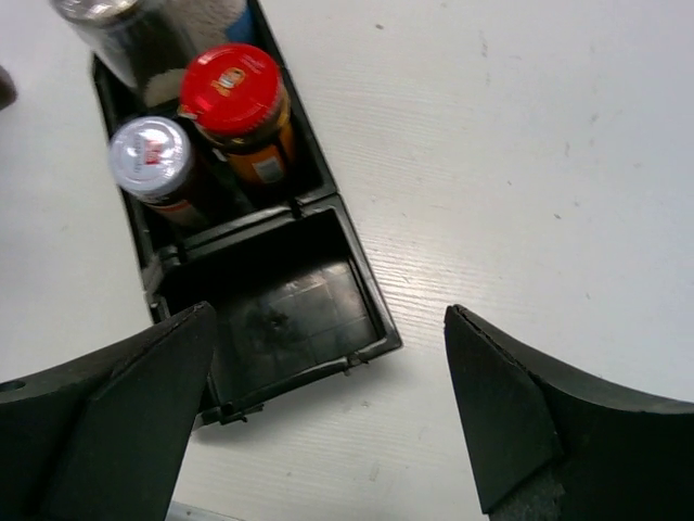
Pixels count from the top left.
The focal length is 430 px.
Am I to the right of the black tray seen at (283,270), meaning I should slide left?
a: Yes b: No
a
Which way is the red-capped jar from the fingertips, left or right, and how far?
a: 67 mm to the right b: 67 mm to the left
b
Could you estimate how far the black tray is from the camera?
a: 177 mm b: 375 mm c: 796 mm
b
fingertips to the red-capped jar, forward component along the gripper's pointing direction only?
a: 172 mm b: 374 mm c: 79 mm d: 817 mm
a
